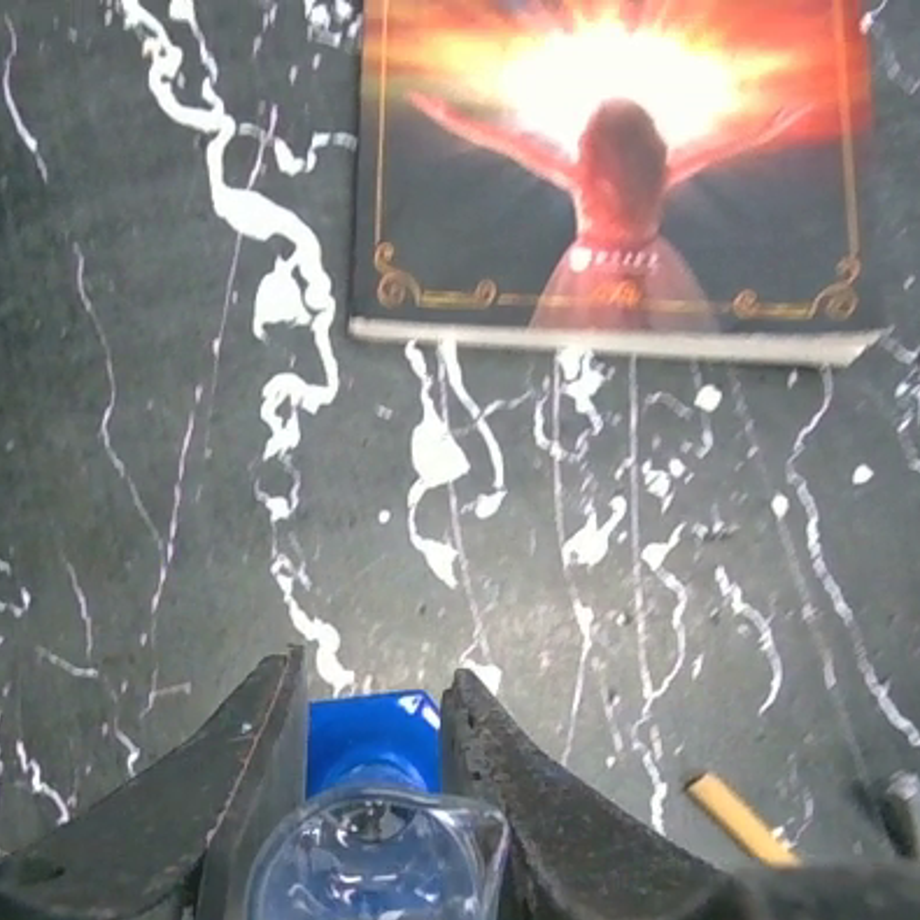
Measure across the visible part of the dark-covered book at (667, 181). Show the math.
Actual span ≈ 14.1 cm
Opposite edges: (359, 181), (858, 181)
Apparent span = 858 - 359 = 499 px
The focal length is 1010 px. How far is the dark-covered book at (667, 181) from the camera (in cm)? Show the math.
Distance = focal length × actual span / apparent span = 1010 × 14.1 / 499 = 28.5 cm
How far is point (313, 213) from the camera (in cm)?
28.7
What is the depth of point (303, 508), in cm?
27.0
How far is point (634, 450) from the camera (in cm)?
28.1
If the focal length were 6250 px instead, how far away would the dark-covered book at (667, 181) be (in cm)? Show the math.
Distance = focal length × actual span / apparent span = 6250 × 14.1 / 499 = 176.6 cm
